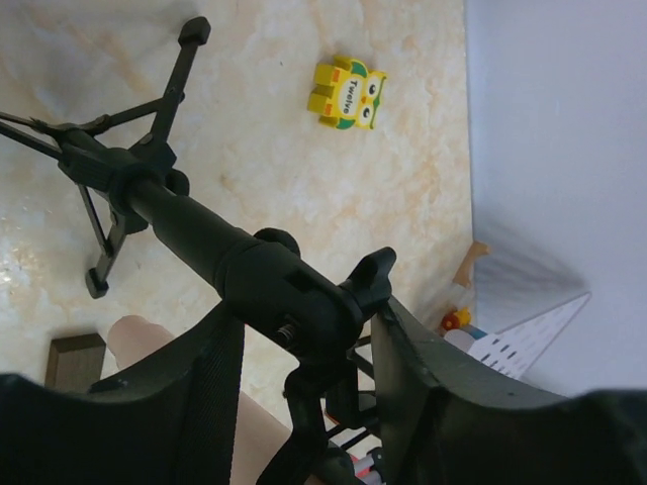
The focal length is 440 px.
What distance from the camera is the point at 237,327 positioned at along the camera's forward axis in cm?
11.8

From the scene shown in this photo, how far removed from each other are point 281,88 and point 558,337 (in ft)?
2.390

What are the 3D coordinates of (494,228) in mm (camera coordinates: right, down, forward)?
(272, -22, 704)

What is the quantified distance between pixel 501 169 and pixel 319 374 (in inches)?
21.89

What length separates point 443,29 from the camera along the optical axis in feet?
1.414

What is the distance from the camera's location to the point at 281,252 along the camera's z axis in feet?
0.424

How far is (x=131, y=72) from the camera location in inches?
9.34

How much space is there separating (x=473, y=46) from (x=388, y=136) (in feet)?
0.517

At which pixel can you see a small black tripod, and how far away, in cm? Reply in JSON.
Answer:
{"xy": [135, 182], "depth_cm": 17.1}

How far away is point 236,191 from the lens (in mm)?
324

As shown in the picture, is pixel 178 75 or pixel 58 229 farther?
pixel 58 229

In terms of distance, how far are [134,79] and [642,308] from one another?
0.688 metres

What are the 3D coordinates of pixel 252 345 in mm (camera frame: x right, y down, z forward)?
(-68, 97, 411)

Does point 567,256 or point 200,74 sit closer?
point 200,74

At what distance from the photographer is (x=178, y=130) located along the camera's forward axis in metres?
0.272

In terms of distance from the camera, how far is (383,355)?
11.6 centimetres

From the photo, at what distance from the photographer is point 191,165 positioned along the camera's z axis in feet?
0.944

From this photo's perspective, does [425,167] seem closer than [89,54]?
No
